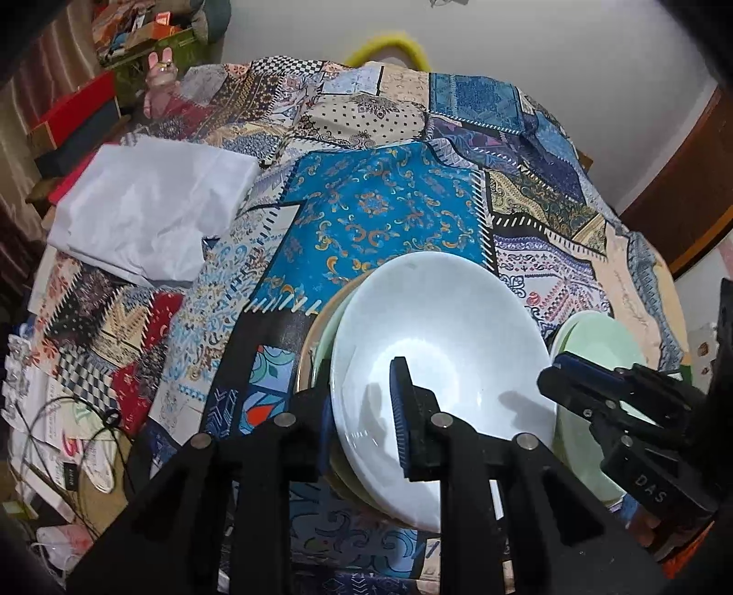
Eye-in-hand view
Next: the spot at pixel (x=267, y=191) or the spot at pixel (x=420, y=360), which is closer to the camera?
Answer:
The spot at pixel (x=420, y=360).
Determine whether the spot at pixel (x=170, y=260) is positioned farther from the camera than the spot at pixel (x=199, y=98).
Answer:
No.
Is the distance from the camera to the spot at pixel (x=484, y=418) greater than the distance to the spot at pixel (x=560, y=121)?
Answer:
No.
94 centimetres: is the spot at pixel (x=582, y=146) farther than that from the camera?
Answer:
Yes.
